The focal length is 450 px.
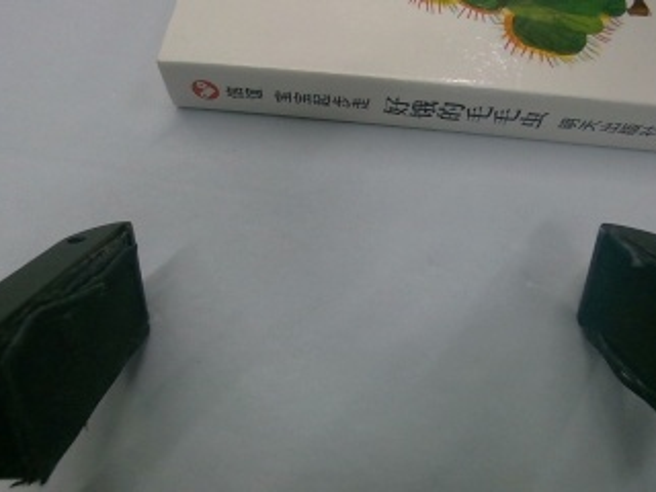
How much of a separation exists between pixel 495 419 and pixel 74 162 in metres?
0.114

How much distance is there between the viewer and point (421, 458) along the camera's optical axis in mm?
86

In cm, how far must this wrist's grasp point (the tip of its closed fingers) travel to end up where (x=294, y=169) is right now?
2.9

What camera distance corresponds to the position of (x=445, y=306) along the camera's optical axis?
9.8cm

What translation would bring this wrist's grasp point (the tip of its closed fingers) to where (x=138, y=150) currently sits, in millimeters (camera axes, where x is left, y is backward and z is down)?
(59, -2, -26)

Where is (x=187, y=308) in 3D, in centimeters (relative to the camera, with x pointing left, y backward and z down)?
(3.1, -9.8, 1.4)

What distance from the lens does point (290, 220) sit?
0.106 meters

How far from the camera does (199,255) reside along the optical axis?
0.336 ft

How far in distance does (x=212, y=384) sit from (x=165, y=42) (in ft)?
0.268

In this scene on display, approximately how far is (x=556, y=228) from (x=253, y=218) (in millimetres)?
73

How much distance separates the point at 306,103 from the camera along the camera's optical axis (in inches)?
4.48

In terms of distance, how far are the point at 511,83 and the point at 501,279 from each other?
1.84 inches

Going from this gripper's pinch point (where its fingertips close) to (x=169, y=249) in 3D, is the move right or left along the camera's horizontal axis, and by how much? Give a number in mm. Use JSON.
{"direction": "left", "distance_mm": 48}

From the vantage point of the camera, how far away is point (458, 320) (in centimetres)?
9.7

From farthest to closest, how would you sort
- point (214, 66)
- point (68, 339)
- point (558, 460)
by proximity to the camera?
point (214, 66) > point (558, 460) > point (68, 339)

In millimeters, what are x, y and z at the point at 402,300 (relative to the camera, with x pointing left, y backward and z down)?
(-17, -99, 12)

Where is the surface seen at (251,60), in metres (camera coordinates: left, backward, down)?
(0.018, -0.107, -0.044)

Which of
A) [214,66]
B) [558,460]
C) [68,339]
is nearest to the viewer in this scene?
[68,339]

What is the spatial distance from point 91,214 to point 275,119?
0.051 m

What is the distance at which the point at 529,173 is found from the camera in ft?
0.367

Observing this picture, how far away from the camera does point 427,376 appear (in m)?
0.092

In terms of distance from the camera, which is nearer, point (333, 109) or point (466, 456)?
point (466, 456)

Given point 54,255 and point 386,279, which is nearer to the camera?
point 54,255

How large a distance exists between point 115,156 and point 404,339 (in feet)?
0.274

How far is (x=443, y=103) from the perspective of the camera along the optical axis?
109mm

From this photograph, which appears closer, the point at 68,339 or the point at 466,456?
the point at 68,339

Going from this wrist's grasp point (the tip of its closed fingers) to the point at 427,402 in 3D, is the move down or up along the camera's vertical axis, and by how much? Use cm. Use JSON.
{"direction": "down", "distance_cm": 3.0}
